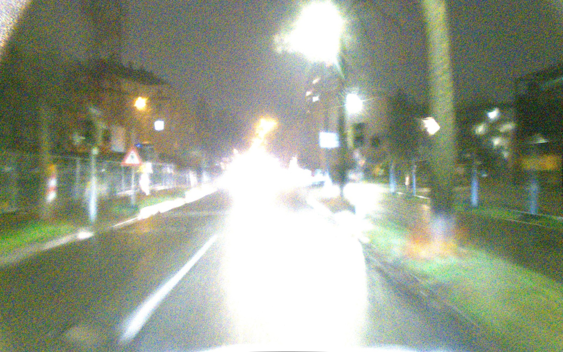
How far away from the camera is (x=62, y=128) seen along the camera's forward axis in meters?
41.5

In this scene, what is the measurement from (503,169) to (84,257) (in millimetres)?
11422

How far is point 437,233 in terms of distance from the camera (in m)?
7.80

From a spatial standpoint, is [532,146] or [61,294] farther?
[532,146]

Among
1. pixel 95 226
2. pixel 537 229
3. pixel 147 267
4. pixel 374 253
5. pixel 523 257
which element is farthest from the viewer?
pixel 95 226

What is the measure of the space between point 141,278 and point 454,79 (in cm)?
586

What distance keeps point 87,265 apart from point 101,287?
1.63m

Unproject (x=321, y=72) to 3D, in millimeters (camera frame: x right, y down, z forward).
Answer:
(1866, -5052, 24868)

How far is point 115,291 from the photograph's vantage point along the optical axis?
19.7ft

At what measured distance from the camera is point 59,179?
18910 millimetres

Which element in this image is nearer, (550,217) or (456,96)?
(456,96)

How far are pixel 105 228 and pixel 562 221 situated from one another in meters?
11.7

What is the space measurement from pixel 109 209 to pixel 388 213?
10479 millimetres

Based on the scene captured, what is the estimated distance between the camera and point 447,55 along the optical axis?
26.0 feet

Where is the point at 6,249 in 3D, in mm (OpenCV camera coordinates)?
(-5272, 1374, 8942)

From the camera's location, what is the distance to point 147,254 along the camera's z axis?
29.0 feet

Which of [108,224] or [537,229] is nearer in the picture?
[537,229]

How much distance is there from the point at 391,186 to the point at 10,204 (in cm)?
1811

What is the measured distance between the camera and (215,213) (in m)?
17.2

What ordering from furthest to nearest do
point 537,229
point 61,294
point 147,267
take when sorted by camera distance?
point 537,229 > point 147,267 > point 61,294

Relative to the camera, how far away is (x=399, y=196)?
23.9 metres

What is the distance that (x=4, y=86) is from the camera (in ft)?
104

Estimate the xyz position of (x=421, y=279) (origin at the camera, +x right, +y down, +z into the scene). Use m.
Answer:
(1.91, 1.43, 6.68)
